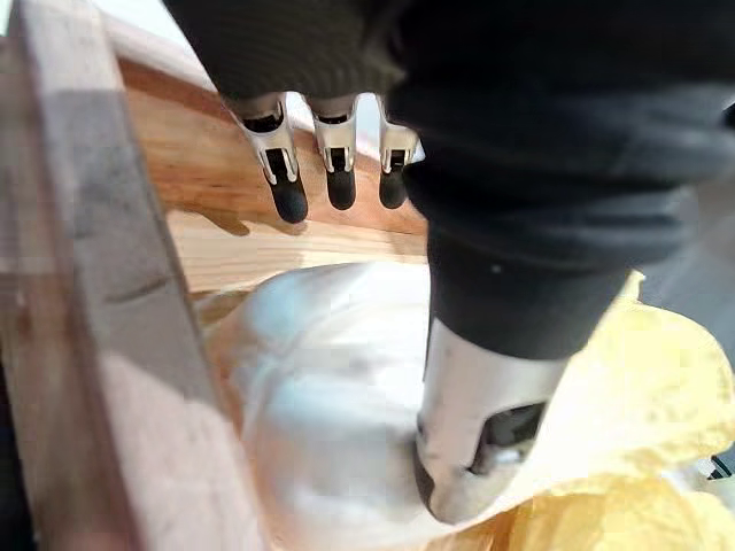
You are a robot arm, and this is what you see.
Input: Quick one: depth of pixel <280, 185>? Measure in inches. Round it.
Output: The camera is 5 inches from pixel <280, 185>.
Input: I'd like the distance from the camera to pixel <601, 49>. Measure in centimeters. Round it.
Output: Approximately 4 centimeters.
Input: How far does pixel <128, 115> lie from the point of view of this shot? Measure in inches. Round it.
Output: Its depth is about 3 inches.
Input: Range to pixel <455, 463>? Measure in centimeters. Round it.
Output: Pixel <455, 463> sits about 8 centimeters away.
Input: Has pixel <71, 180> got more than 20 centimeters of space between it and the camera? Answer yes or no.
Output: No.
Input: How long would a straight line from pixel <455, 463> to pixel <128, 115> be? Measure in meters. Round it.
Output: Just about 0.11 meters.
